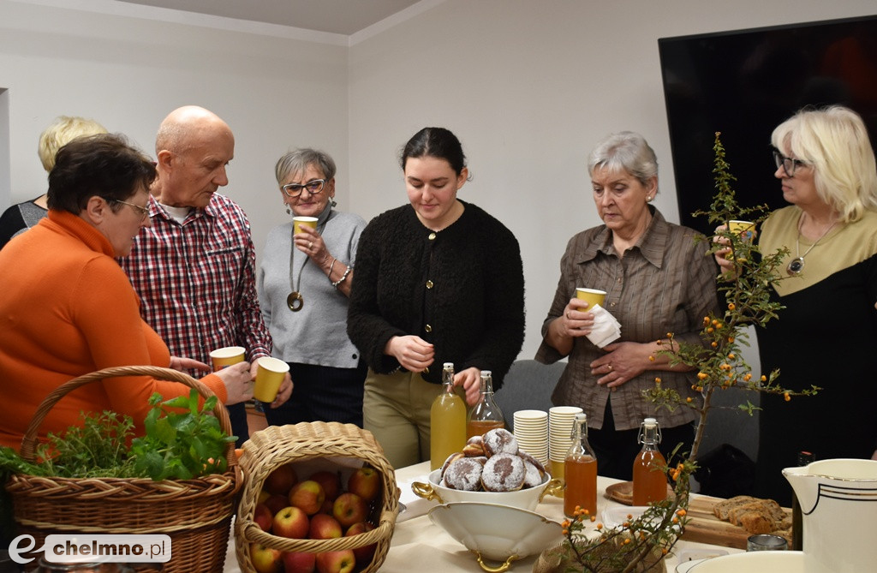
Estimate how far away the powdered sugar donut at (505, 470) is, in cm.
160.1
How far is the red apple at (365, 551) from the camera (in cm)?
146.7
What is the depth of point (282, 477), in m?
1.527
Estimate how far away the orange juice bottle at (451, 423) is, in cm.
205.3
